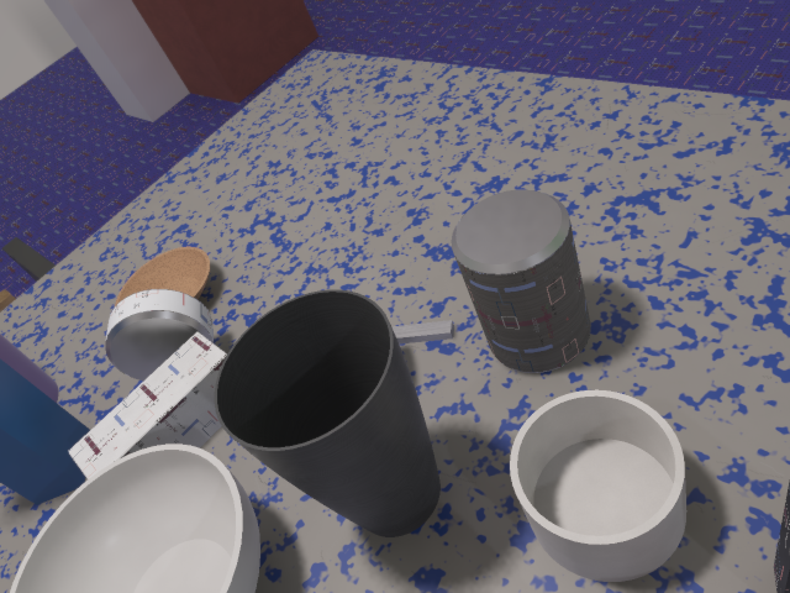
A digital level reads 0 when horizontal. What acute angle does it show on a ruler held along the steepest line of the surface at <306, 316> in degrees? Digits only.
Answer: 87
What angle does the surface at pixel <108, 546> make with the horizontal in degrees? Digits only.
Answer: 54
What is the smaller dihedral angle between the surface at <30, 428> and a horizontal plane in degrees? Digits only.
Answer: 90
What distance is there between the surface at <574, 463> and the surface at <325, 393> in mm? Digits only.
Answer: 159
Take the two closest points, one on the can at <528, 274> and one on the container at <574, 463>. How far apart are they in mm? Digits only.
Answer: 54
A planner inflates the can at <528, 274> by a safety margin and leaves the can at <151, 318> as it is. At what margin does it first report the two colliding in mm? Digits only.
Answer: 230
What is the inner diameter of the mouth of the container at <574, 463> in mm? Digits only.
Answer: 80
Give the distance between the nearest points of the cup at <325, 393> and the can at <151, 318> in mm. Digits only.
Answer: 173
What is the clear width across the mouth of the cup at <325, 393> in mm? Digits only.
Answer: 95
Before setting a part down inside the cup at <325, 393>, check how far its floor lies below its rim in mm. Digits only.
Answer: 142
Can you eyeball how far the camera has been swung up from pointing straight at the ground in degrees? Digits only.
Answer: 47
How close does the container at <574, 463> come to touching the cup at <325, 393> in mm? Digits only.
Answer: 48
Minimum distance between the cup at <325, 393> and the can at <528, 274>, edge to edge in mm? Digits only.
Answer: 70
